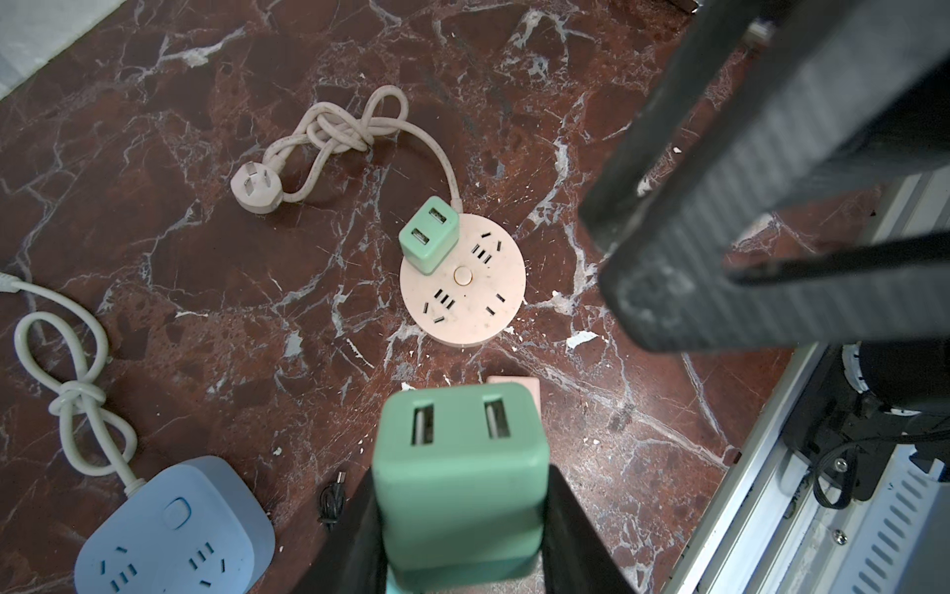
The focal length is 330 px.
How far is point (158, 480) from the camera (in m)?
0.230
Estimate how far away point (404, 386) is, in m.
0.275
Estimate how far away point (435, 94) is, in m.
0.331
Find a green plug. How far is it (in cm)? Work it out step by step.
Position in the image: (430, 231)
Endpoints: (409, 261), (452, 208)
Span in the image = sqrt((452 - 409)^2 + (261 - 208)^2) = 68 px
True span ≈ 4.5 cm
Distance = focal length * true span / span in the image = 330 * 4.5 / 68 = 21.8 cm
